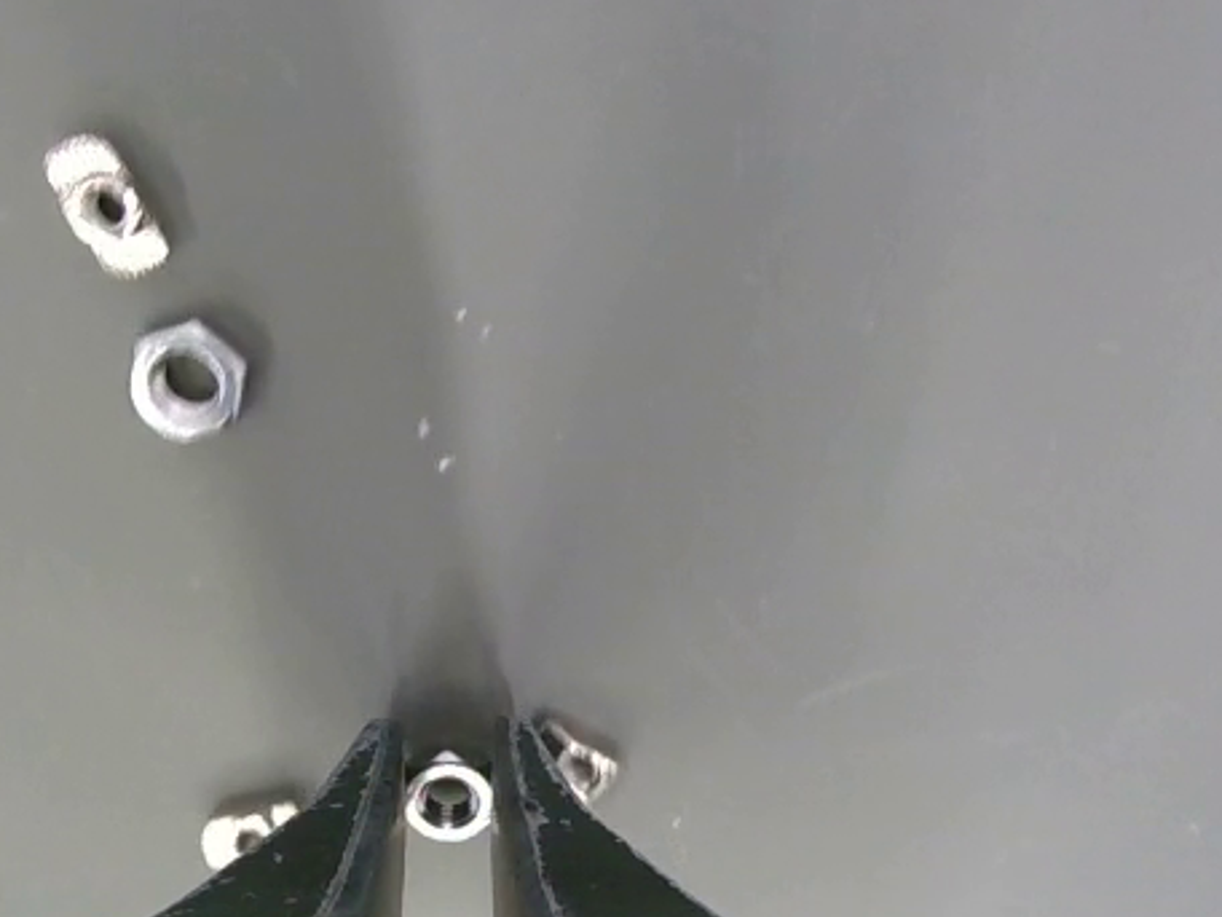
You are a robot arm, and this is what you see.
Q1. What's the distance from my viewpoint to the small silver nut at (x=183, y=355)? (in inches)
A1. 5.1

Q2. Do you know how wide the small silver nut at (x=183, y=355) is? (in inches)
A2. 0.6

